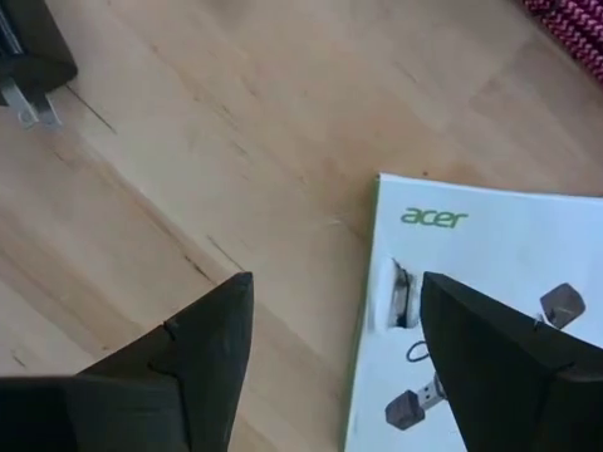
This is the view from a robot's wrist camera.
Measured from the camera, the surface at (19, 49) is 12.5 cm away.
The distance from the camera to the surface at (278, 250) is 15.5 cm.
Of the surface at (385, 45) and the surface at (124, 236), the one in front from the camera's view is the surface at (385, 45).
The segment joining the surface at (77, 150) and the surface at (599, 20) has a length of 18.5 cm.
